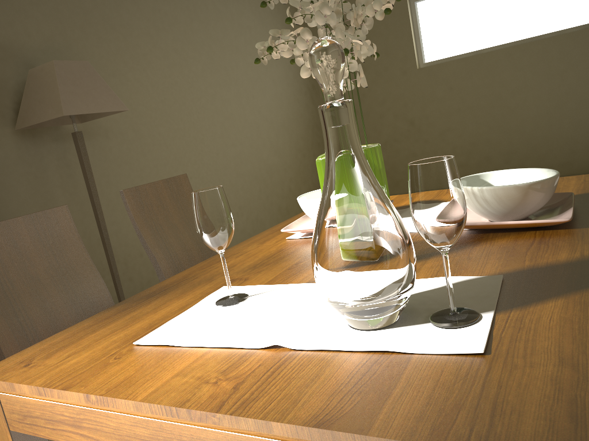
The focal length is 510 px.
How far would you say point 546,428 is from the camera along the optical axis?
47cm

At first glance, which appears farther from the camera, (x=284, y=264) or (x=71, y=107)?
(x=71, y=107)

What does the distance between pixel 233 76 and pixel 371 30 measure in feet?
7.08

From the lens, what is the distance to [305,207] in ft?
4.89

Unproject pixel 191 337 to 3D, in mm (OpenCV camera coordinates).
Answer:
(-176, 200, 873)

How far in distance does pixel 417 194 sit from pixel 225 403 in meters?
0.37

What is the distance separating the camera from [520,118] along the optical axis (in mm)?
5854

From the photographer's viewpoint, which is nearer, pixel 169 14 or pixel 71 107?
pixel 71 107

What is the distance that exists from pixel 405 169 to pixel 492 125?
3.88ft

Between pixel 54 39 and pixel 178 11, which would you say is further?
pixel 178 11

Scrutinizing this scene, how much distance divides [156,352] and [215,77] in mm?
4548

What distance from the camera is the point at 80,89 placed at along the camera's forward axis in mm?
3114

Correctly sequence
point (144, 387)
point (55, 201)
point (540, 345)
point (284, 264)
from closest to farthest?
point (540, 345) < point (144, 387) < point (284, 264) < point (55, 201)

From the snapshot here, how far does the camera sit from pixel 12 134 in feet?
10.7

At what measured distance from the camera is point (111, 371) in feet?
2.65

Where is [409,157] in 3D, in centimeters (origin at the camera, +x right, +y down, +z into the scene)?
(149, -82, 659)

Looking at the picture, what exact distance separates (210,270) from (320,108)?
2.36 ft

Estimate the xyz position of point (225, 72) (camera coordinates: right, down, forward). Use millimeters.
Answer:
(-706, -1509, 5196)

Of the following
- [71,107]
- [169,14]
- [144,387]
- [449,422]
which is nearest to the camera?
[449,422]

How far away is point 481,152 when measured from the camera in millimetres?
6152

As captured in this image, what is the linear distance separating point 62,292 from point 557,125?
5.70 metres

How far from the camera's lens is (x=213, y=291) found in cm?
113

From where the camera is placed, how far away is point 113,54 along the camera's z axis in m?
3.99
